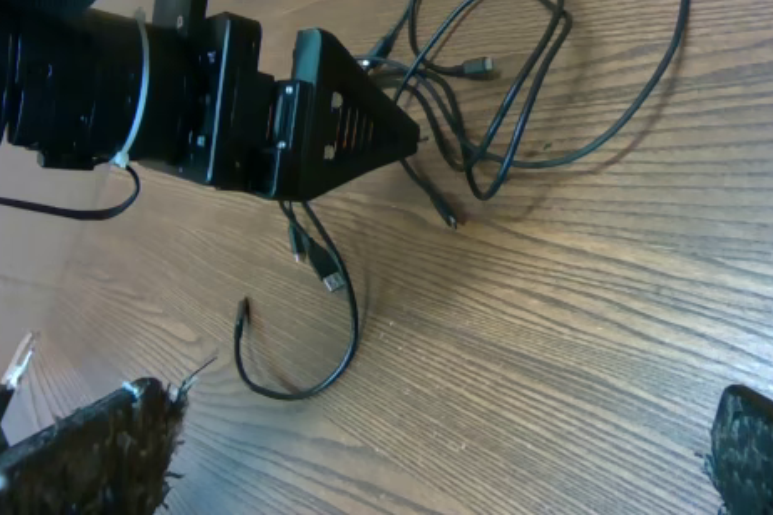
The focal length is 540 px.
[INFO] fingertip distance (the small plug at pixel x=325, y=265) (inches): 13.6
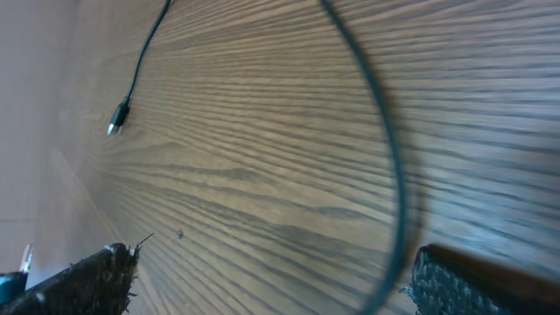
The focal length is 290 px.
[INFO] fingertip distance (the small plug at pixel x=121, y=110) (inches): 12.6
